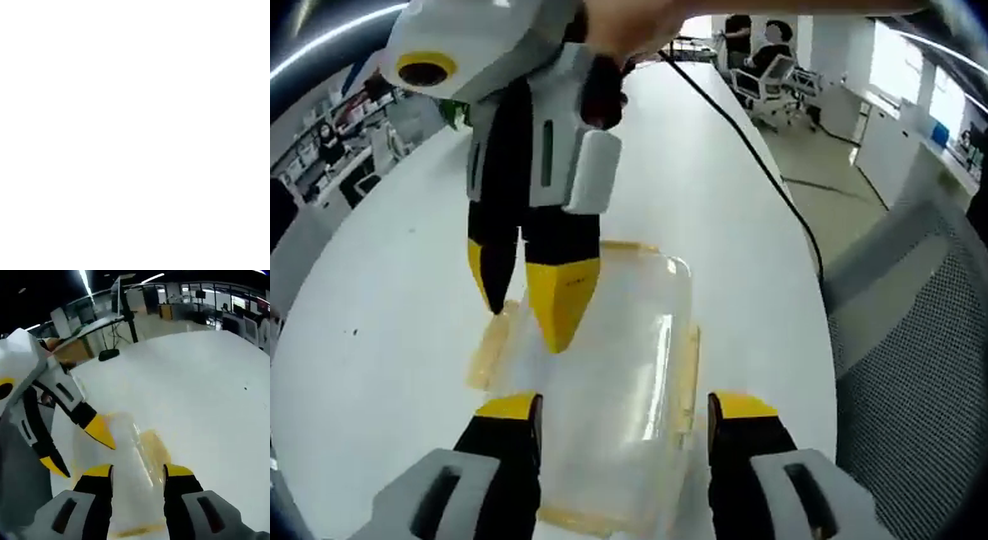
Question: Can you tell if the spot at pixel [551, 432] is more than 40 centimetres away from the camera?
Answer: no

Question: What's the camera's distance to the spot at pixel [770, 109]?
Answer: 244.9 centimetres

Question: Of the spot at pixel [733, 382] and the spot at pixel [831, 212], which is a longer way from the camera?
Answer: the spot at pixel [831, 212]

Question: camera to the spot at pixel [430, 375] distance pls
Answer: 20.4 centimetres

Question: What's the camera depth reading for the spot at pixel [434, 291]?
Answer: 27.3 centimetres

